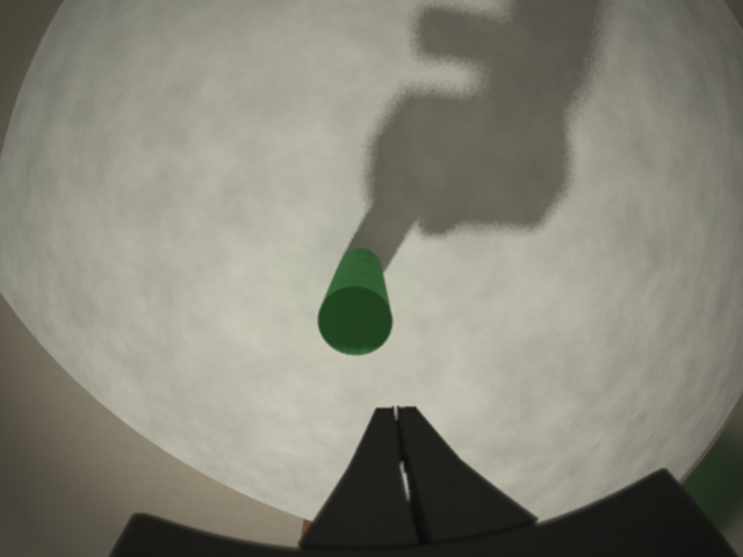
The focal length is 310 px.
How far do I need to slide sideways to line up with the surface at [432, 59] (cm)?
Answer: Right by 3.6 centimeters.
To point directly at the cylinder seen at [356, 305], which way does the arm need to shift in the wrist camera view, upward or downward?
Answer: Up.
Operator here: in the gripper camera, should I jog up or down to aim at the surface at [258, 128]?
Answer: Up.
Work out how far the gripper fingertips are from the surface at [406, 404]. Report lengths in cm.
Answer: About 14.2 centimeters.
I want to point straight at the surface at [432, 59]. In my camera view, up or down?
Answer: Up.
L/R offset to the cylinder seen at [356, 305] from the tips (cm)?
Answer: Left by 1.4 centimeters.
